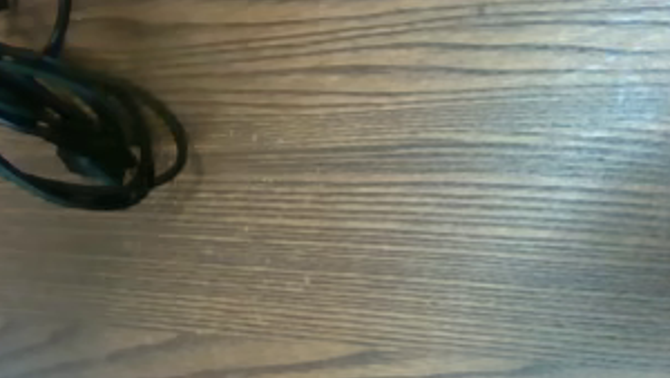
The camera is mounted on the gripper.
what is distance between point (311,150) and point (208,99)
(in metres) 0.058 metres
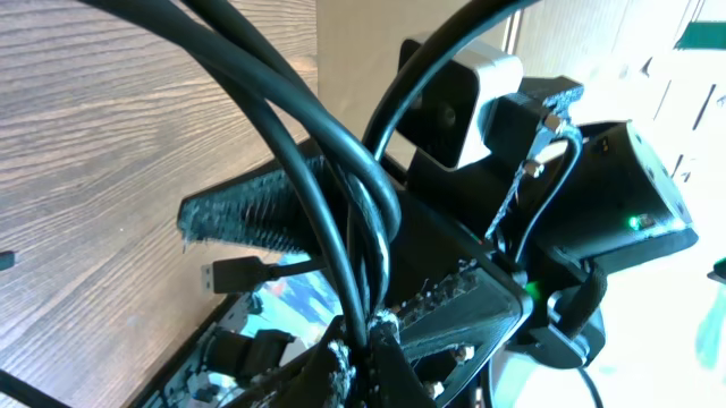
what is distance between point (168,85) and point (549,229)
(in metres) 0.456 metres
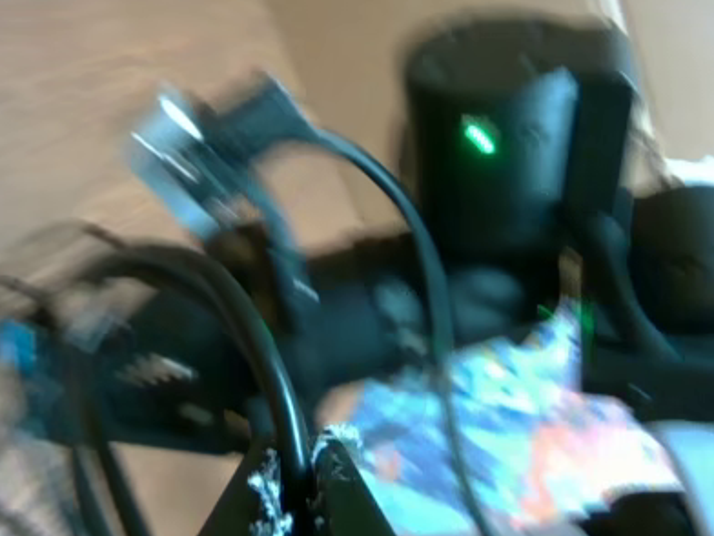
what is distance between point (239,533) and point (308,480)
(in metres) 0.021 metres
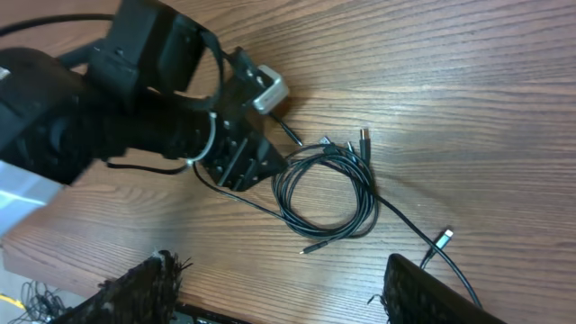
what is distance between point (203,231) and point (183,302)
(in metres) 0.155 metres
